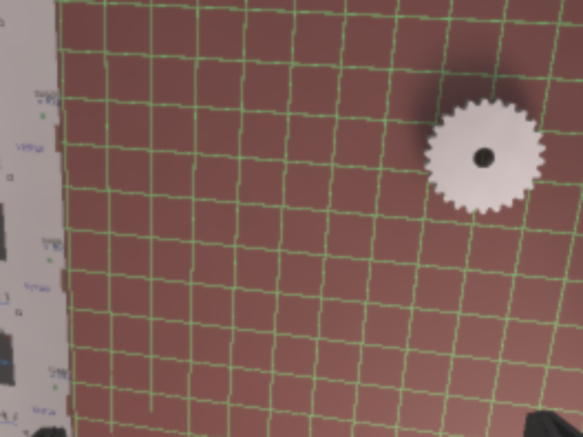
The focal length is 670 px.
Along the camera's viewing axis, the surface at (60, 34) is 0.276 meters out.
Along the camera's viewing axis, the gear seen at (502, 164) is 0.255 meters out.
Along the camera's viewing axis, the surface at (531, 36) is 0.253 meters out.
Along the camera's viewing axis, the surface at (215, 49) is 0.269 meters out.
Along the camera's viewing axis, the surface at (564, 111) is 0.257 meters out.
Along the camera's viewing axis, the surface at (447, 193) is 0.260 meters out.
